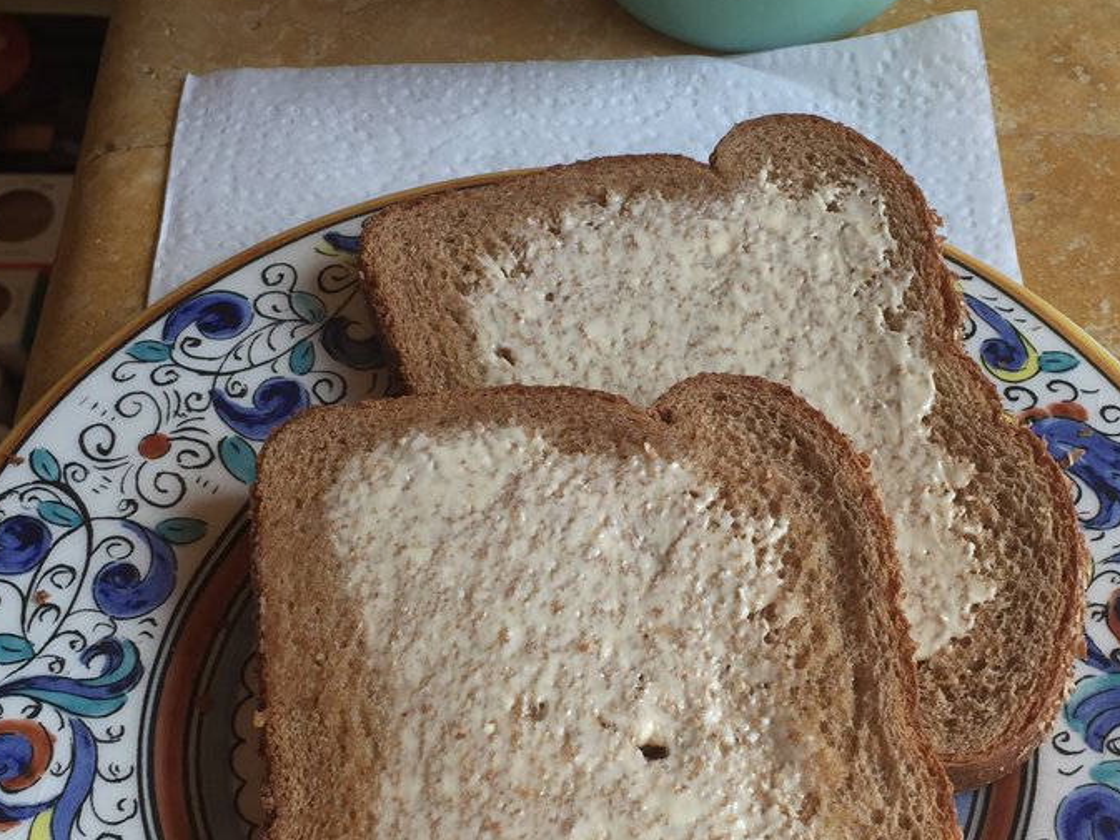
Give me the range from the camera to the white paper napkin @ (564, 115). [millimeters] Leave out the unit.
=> 427
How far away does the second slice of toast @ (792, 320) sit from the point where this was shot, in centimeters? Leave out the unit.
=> 37.5
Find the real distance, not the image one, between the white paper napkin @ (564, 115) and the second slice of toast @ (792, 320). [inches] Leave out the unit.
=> 2.9
